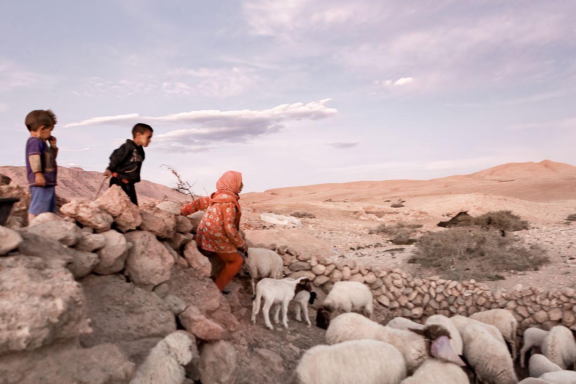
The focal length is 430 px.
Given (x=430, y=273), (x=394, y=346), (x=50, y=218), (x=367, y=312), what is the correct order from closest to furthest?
(x=50, y=218)
(x=394, y=346)
(x=367, y=312)
(x=430, y=273)

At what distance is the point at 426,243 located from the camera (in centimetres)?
1155

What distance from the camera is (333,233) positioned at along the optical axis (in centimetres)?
1727

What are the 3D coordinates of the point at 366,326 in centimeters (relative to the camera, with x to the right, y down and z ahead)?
(98, 170, 531)

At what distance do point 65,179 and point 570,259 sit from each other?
514 inches

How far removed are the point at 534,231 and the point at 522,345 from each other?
10.5 metres

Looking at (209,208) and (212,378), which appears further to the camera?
(209,208)

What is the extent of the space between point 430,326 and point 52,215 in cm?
415

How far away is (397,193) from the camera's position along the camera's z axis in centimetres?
4819

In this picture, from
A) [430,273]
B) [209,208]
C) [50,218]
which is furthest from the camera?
[430,273]

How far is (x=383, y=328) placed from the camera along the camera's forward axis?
5.27 m

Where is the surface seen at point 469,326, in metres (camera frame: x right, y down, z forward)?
(2.41, 1.81, 5.75)

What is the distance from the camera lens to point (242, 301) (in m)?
6.30

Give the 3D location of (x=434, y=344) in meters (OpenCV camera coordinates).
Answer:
(1.51, 1.59, 4.43)

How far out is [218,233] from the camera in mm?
5799

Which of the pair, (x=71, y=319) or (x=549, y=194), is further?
(x=549, y=194)

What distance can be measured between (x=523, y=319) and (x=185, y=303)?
5651 millimetres

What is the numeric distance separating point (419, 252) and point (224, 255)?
6971 millimetres

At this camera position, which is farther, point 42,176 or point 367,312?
point 367,312

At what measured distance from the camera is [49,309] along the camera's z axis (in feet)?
8.60

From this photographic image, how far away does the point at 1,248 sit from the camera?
112 inches

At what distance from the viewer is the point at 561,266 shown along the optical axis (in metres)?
9.57

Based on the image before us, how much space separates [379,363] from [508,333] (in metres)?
3.39
